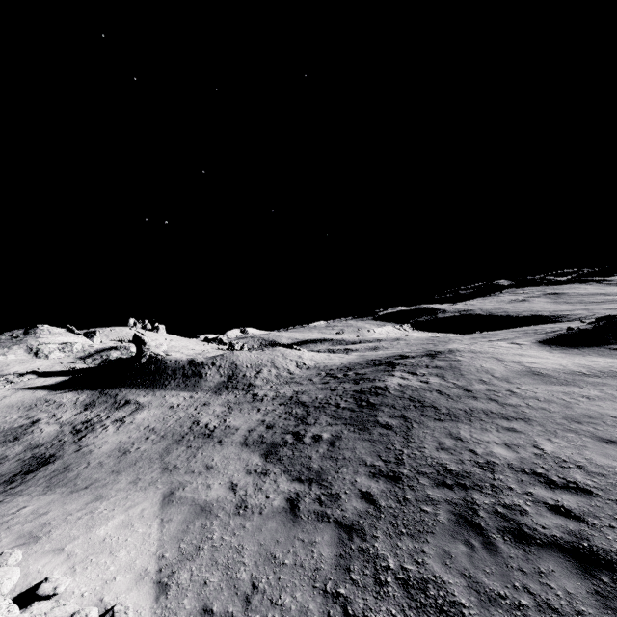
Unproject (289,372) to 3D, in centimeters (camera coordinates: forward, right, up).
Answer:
(2964, -181, -616)

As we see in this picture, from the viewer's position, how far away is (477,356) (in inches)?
807

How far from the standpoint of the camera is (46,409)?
26.1 m

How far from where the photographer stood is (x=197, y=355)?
46062 mm

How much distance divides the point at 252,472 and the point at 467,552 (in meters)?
6.59

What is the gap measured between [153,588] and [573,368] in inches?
800

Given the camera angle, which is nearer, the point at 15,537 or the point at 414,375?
the point at 15,537

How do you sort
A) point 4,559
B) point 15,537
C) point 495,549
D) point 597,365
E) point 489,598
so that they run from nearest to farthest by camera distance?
1. point 489,598
2. point 495,549
3. point 4,559
4. point 15,537
5. point 597,365

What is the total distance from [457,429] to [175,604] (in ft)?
30.4

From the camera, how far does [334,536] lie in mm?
6762

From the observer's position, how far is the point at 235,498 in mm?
8695

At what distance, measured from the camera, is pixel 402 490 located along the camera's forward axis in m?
7.91

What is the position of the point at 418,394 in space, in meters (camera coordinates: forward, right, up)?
(14.60, 5.22, -4.08)

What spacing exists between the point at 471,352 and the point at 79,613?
22996mm

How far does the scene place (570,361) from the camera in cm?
1872

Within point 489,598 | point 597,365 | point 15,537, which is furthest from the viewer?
point 597,365

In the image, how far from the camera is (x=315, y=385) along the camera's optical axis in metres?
22.3

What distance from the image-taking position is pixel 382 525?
6.83 m

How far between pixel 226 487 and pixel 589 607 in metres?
8.33

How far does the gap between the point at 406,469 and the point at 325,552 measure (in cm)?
348

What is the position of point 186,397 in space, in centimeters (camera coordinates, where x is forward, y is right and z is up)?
(2500, -988, -723)

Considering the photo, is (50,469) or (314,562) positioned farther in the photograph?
(50,469)

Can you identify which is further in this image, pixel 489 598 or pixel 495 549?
pixel 495 549
